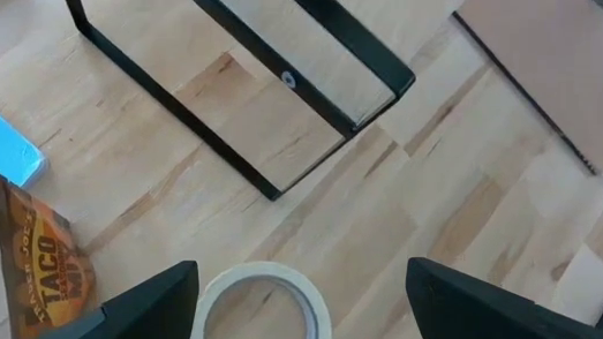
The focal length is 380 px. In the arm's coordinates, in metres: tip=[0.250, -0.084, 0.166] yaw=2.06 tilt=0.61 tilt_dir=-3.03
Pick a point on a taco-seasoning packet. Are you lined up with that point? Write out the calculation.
Taco-seasoning packet: at (38, 275)
Spot straight below the gripper: (220, 285)
Gap right in the image: about -0.095 m
Gap up in the image: about 0.003 m
Image right, in the arm's axes = (cos(yaw), sin(yaw)) = (cos(2.06), sin(2.06)) = (-0.470, 0.883)
Image up, in the arm's axes = (-sin(yaw), cos(yaw)) = (-0.883, -0.470)
Move = gap right * image right + gap up * image up = -0.095 * (-0.470, 0.883) + 0.003 * (-0.883, -0.470) = (0.042, -0.085) m
Target = tip + move = (0.250, -0.084) + (0.042, -0.085) = (0.292, -0.169) m
Length of the move = sqrt(0.042^2 + (-0.085)^2) = 0.095 m
Lined up (within 0.02 m)? 0.095 >= 0.02, so no
